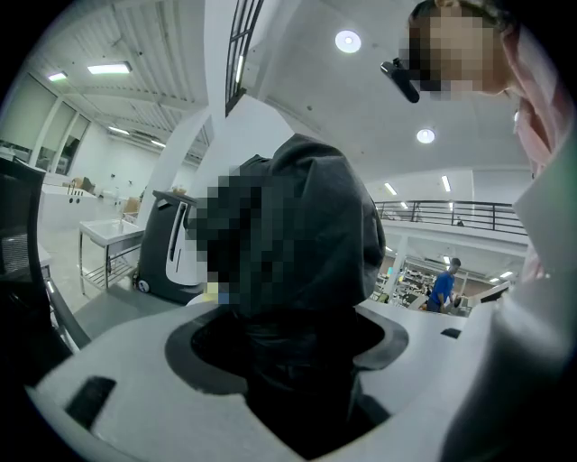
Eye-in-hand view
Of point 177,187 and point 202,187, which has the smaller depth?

Point 177,187.

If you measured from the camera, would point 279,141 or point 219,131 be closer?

Point 219,131.

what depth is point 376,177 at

6.09 metres.

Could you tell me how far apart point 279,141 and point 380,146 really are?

4.52 metres.

